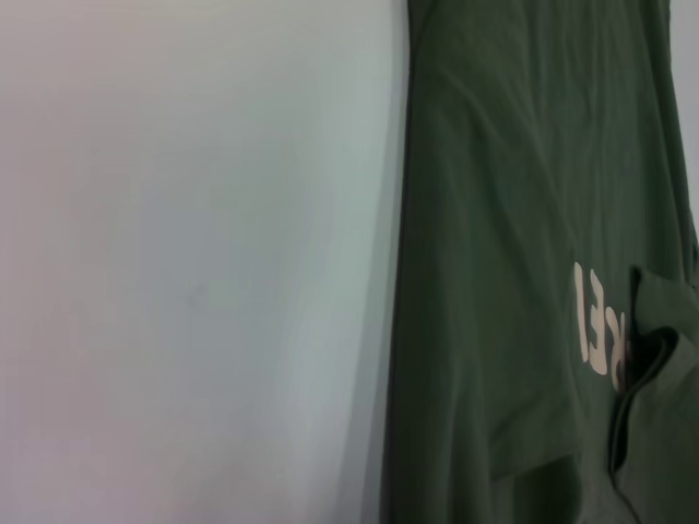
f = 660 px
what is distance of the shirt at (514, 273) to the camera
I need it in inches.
About 9.7 inches from the camera.

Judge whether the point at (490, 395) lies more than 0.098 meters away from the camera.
yes

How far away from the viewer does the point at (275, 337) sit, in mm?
It's roughly 157 millimeters from the lens.

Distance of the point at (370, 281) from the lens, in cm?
The point at (370, 281) sits about 19.2 centimeters away.

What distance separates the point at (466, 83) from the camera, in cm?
Around 22.8 centimeters.

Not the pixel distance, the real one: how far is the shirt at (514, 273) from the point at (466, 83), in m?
Roughly 0.071 meters.

